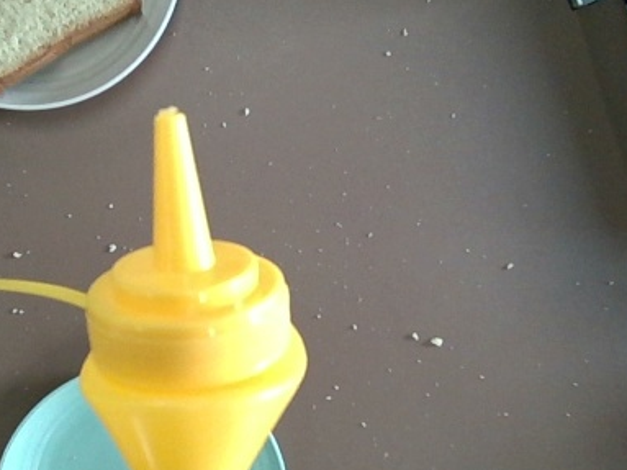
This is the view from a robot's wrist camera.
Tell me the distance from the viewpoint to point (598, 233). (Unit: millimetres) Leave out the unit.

497

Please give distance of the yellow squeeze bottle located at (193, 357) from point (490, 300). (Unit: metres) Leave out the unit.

0.406

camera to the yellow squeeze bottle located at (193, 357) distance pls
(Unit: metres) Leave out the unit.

0.108

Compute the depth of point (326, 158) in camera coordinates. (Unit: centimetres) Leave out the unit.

45.1

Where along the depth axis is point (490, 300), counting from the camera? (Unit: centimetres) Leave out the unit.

48.3

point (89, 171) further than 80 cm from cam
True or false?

False

